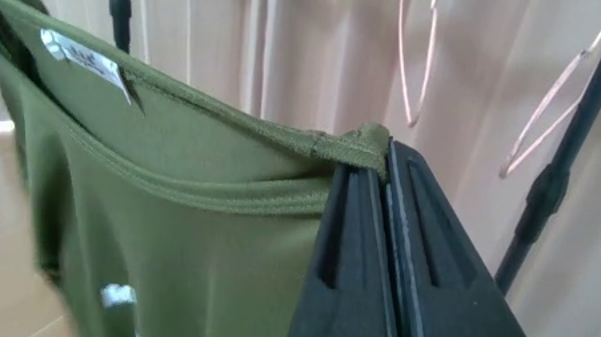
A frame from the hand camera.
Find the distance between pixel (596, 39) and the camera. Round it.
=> Around 59 cm.
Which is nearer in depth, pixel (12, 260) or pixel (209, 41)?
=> Pixel (209, 41).
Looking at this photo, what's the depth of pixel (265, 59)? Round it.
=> Around 90 cm.
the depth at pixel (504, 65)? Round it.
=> Around 68 cm.
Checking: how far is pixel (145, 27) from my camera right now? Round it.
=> Around 100 cm.
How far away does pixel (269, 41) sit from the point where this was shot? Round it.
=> Around 88 cm.
